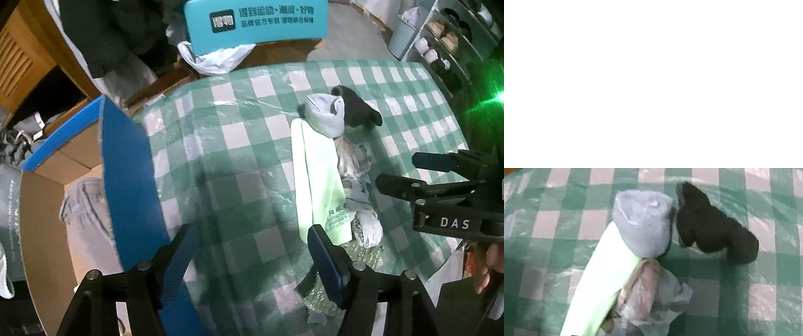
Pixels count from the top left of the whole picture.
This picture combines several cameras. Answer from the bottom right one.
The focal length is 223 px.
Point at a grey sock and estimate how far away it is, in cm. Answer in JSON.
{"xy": [646, 223], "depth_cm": 17.8}
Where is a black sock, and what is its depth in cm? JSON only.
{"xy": [712, 230], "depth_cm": 18.2}
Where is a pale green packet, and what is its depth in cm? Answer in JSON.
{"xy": [604, 288], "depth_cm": 19.8}
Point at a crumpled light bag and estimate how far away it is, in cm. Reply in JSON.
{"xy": [651, 310], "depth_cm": 18.1}
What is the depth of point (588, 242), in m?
0.228
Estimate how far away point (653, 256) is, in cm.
19.6
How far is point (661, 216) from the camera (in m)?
0.177
